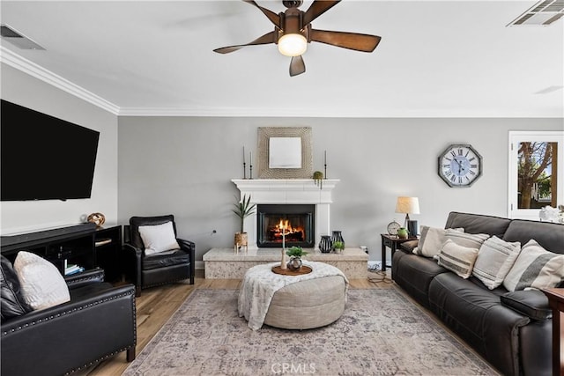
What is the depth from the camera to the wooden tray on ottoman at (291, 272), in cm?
316.0
